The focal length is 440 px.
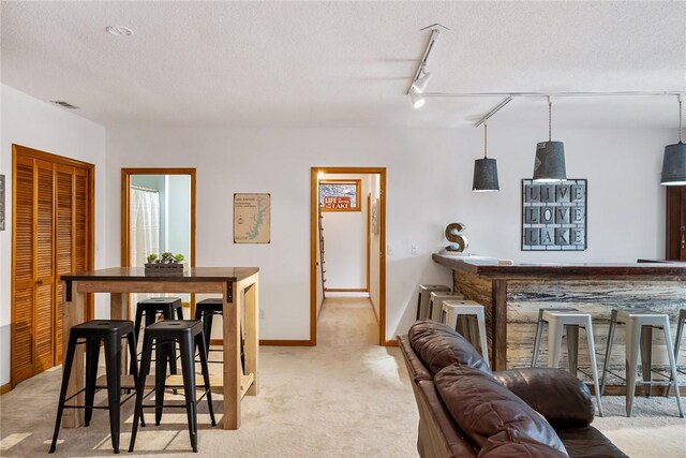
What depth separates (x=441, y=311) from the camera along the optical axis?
13.1ft

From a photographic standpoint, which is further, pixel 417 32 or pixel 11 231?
pixel 11 231

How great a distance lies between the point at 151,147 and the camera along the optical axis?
4.96m

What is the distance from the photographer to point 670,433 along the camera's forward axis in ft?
9.34

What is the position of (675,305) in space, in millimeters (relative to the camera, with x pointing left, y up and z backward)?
(-2605, -596, -3426)

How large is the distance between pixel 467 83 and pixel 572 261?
8.94 ft

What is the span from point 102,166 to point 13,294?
5.94ft

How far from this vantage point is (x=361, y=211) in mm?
8594

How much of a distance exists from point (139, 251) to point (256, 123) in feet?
9.21

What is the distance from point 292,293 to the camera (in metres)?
4.96

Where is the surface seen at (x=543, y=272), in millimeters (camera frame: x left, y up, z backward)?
(-1519, -332, -3307)

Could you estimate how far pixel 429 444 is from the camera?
68.7 inches

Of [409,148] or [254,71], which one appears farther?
[409,148]

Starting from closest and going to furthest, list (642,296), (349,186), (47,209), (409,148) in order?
(642,296)
(47,209)
(409,148)
(349,186)

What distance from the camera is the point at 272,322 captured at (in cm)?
496

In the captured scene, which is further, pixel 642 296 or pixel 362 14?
pixel 642 296

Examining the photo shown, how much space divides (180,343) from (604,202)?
469 cm

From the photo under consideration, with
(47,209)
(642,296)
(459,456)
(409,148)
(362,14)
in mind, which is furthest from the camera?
(409,148)

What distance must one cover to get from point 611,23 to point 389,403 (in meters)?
2.84

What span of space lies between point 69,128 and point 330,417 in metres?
3.73

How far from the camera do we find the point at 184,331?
2.64m

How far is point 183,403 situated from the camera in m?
3.19

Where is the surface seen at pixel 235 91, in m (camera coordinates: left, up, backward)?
(0.89, 1.14, -3.63)
